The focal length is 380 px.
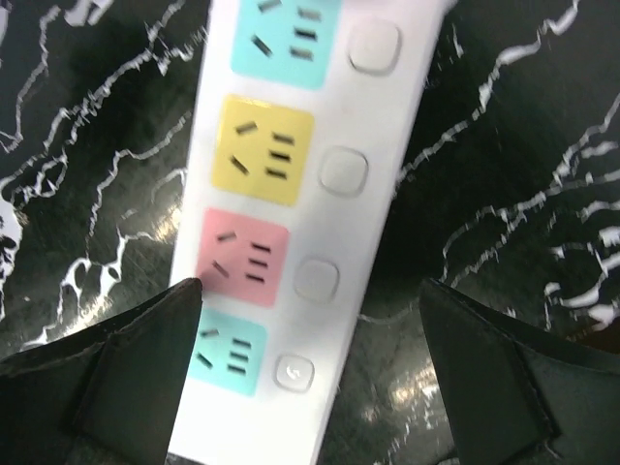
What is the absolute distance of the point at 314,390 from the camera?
0.507 ft

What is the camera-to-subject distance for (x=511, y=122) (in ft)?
0.492

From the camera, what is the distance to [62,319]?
20.4 cm

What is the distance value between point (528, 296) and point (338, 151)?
106mm

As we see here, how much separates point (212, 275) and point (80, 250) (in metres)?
0.091

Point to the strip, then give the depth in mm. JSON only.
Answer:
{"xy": [300, 194], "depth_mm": 138}

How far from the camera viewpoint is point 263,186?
139mm

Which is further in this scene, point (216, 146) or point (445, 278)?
point (445, 278)

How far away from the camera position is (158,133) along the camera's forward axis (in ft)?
0.568

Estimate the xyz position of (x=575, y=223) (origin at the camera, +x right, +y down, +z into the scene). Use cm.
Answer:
(10.8, -0.5, 15.4)

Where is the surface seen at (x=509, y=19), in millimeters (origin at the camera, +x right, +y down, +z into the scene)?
(74, -82, 143)

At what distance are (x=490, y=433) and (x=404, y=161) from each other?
0.345 ft

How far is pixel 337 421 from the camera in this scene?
0.191 metres

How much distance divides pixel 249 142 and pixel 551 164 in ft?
0.393

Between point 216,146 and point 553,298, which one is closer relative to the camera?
point 216,146

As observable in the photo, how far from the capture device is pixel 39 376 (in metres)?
0.062

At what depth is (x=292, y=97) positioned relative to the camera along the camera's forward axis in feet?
0.430
